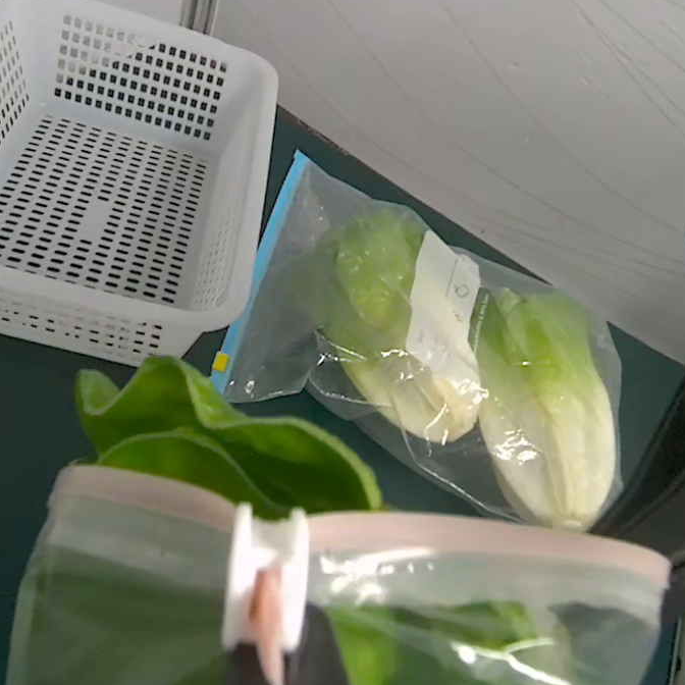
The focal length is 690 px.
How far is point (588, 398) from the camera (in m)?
0.498
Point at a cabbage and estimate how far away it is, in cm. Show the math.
Position in the image: (546, 401)
Opposite edges: (478, 411), (610, 405)
Size in the image = √((610 - 478)² + (411 - 405)²) = 132 px
True size ≈ 9.7 cm
Distance = focal length · true size / size in the image = 690 · 9.7 / 132 = 50.7 cm
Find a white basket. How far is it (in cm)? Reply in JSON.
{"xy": [57, 189], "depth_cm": 62.4}
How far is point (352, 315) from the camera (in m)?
0.509
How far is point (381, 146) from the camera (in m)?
0.868
